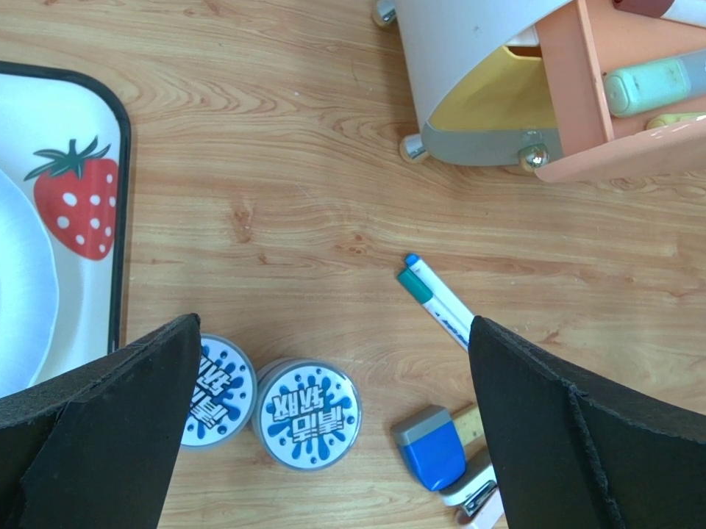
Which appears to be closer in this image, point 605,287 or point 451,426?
point 451,426

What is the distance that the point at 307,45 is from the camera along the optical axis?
39.7 centimetres

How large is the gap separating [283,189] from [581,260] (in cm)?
28.3

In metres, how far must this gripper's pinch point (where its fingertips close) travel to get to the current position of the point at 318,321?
0.21

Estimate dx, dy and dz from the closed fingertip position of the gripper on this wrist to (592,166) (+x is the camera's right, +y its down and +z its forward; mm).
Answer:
(111, -64, 65)

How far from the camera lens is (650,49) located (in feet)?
0.83

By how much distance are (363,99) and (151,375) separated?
346 mm

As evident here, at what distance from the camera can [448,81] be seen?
0.28m

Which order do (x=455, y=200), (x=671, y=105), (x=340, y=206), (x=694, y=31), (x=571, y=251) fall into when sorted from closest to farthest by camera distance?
1. (x=671, y=105)
2. (x=694, y=31)
3. (x=340, y=206)
4. (x=455, y=200)
5. (x=571, y=251)

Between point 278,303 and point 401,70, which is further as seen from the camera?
point 401,70

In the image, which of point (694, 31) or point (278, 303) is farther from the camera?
point (278, 303)

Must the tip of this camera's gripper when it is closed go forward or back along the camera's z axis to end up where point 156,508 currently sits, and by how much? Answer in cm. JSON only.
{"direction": "back", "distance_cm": 3.8}

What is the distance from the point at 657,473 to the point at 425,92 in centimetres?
28.0

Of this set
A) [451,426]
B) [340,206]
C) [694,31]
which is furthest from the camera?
[340,206]

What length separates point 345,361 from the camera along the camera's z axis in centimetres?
36.2

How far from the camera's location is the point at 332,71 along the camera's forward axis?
0.40 meters

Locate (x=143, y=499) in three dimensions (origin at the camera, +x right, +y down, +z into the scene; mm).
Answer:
(-46, 52, 103)

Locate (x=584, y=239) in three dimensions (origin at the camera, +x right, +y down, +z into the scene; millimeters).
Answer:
(217, -23, 455)

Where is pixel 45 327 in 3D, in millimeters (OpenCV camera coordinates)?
(-175, 36, 264)

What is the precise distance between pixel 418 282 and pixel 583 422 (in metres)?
0.30

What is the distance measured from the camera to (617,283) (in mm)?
459

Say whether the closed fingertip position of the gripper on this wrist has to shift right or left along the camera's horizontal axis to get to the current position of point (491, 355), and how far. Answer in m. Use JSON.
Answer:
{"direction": "right", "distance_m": 0.042}

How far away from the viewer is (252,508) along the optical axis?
323 mm

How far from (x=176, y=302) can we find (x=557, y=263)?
330mm

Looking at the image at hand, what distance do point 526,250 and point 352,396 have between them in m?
0.23

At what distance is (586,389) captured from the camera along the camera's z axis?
0.293ft

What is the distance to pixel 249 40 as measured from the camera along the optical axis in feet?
1.25
